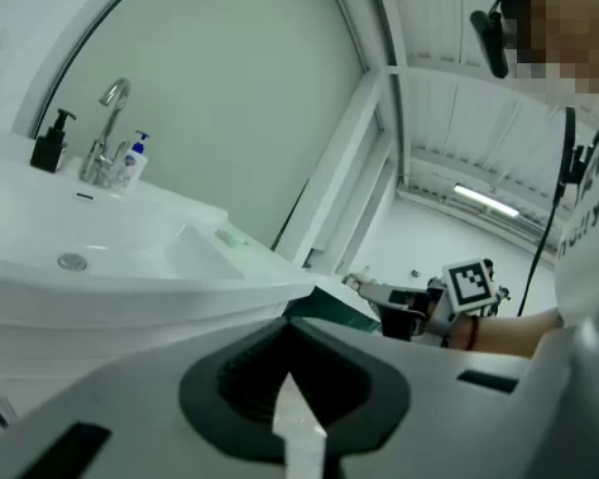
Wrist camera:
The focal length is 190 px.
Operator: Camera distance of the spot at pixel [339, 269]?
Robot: It's about 291.9 cm away.
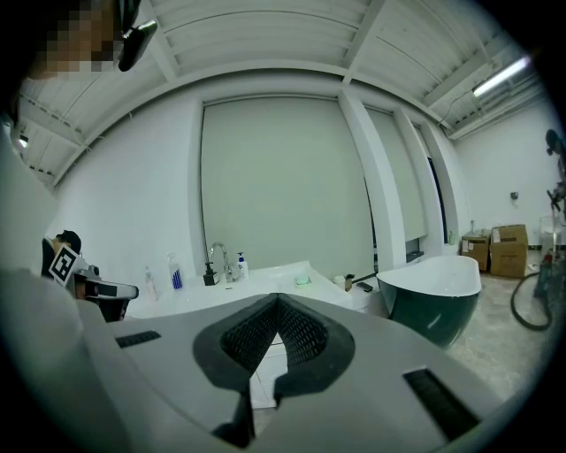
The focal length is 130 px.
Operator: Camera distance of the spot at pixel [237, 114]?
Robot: It's about 104.2 cm away.
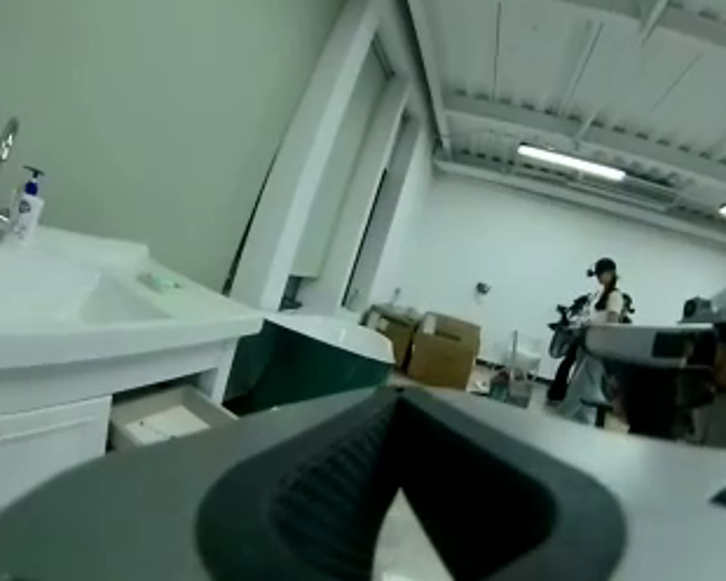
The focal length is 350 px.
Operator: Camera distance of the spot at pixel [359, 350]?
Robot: It's about 196.8 cm away.
